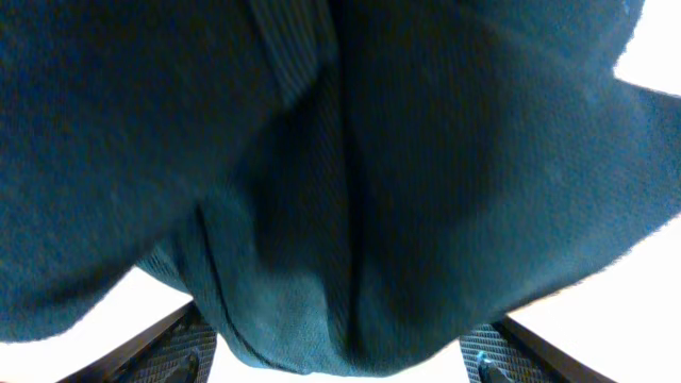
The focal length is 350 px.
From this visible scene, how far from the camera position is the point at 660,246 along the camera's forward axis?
0.129 meters

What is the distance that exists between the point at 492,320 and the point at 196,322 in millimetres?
68

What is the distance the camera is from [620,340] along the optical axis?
15.7 centimetres

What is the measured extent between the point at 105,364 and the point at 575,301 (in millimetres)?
169

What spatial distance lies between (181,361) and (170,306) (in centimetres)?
11.5

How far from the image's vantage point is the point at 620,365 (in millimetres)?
165

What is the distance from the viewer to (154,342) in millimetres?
66

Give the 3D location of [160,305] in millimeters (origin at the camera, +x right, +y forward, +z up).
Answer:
(-91, 176, -59)

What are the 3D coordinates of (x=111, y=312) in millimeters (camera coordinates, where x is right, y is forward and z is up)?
(-121, 183, -66)

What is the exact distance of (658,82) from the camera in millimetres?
100

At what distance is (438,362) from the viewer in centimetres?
17.6

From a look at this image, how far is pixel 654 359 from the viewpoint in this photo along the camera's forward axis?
0.160 meters

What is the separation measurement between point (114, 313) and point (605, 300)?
0.780 ft

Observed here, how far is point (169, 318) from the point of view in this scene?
3.03 inches

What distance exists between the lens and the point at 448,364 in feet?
0.580

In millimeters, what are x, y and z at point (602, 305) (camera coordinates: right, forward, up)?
(114, 147, -50)
